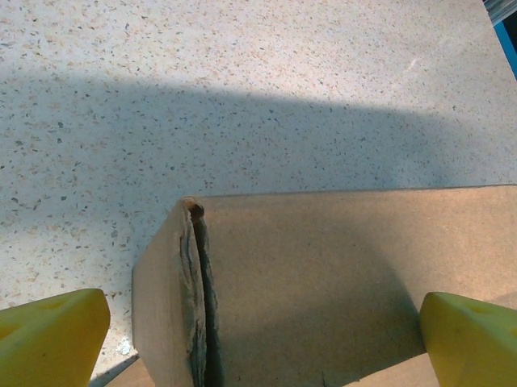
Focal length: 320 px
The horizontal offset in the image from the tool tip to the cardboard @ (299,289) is 9 millimeters right.
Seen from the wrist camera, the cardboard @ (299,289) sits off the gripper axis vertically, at 13 millimeters up.
